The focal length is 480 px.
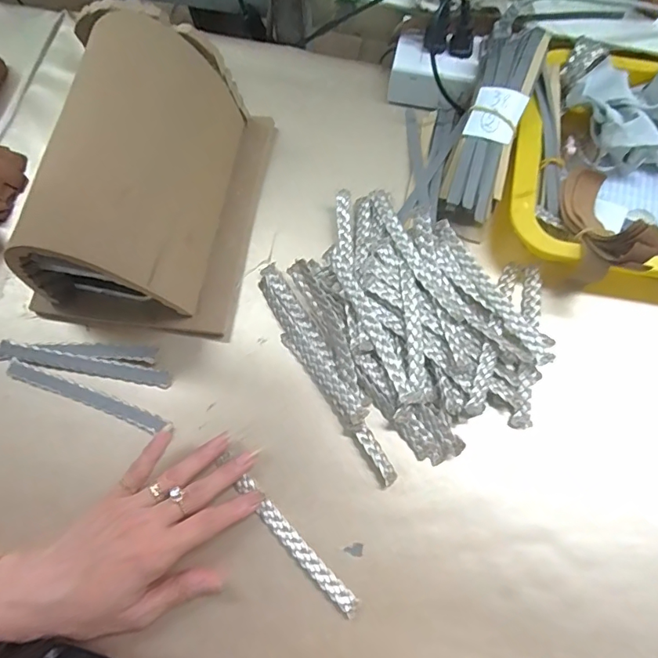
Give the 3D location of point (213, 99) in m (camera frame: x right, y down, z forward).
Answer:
(-0.091, -0.181, 0.375)

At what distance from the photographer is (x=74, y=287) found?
37.1 cm

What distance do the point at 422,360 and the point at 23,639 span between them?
1.008ft

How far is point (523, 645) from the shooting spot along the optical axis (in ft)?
1.01

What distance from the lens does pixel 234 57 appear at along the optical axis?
0.43 meters

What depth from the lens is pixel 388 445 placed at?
0.35m

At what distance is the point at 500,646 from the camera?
307 mm

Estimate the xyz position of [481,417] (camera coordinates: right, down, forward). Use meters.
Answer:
(0.114, 0.066, 0.357)

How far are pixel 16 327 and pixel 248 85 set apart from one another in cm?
28.5

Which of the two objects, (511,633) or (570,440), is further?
(570,440)

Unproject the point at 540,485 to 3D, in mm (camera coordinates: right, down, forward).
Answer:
(150, 111, 338)

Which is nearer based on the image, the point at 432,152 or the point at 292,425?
the point at 292,425

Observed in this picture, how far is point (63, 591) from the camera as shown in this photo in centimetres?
28.9

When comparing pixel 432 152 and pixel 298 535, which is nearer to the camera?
pixel 298 535

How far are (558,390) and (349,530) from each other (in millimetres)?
188

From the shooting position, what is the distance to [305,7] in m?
0.43

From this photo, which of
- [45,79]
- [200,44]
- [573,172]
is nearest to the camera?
[200,44]

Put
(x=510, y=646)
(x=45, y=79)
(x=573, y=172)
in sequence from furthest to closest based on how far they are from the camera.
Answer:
1. (x=45, y=79)
2. (x=573, y=172)
3. (x=510, y=646)

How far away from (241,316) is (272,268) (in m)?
0.05

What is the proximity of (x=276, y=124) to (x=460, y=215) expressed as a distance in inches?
7.09

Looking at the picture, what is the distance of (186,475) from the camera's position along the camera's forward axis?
332 millimetres

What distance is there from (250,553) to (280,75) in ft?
1.33

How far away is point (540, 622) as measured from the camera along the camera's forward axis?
30.9 cm
